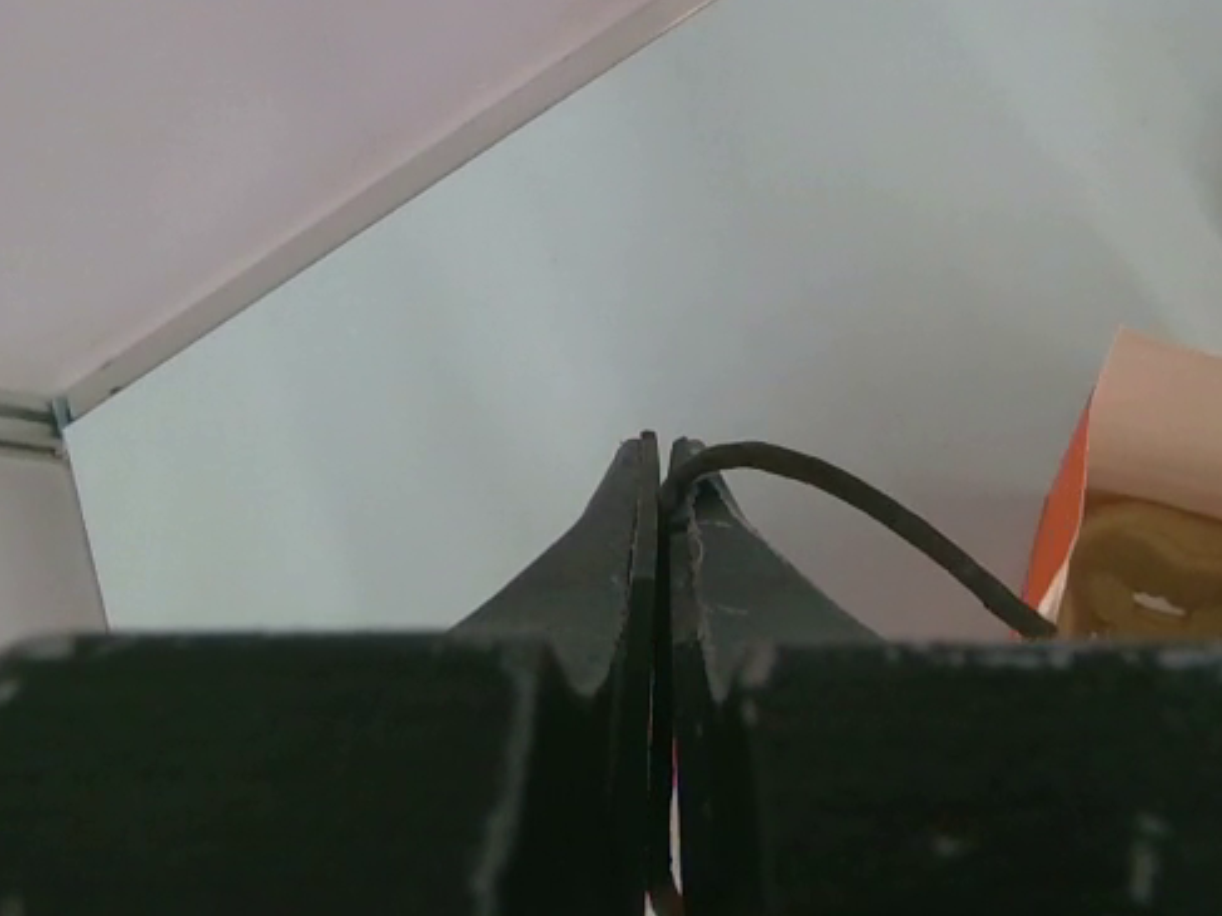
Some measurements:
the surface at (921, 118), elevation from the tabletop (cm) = 0.0
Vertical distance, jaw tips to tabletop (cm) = 30.3
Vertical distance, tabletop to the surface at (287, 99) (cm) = 8.1
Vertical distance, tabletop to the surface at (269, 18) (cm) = 12.7
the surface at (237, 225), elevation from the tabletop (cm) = 2.6
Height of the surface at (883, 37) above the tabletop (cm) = 0.0
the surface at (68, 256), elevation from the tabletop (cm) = 7.9
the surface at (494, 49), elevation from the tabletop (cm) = 2.8
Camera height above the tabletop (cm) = 44.4
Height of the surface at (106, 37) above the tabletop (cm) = 16.7
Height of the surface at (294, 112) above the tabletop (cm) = 7.2
